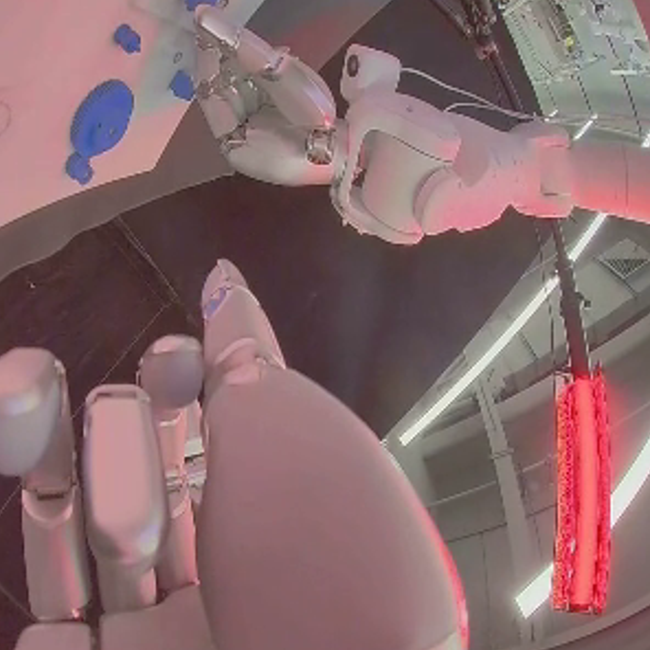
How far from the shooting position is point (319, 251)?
113.7cm

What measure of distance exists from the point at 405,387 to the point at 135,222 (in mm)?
1257

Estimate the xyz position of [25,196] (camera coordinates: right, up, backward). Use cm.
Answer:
(-23.5, 10.4, -15.6)

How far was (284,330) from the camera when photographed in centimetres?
119.4

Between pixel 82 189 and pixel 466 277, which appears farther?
pixel 466 277

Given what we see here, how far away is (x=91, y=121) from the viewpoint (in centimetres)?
16.9

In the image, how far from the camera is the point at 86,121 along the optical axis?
16.5cm

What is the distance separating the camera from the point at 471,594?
213.4 cm

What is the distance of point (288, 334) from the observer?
1201 millimetres

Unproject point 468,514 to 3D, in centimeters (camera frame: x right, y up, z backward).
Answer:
(144.2, -134.0, -244.3)

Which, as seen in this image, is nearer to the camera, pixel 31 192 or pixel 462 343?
pixel 31 192

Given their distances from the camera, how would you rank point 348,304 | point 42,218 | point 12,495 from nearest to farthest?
point 42,218, point 12,495, point 348,304

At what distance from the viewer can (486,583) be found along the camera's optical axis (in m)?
2.134

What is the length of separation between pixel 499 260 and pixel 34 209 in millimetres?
1527

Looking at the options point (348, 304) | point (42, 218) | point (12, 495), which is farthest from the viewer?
point (348, 304)

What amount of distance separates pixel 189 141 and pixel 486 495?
3.060 m

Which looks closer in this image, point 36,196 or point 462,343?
point 36,196

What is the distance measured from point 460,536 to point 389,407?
1.912 meters

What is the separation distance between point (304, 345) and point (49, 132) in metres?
1.109

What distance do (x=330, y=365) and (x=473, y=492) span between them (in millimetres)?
2175

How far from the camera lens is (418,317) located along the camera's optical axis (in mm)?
1275

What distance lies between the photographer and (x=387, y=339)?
127.7 cm

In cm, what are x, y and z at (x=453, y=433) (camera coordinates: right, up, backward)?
(141.7, -86.5, -299.9)
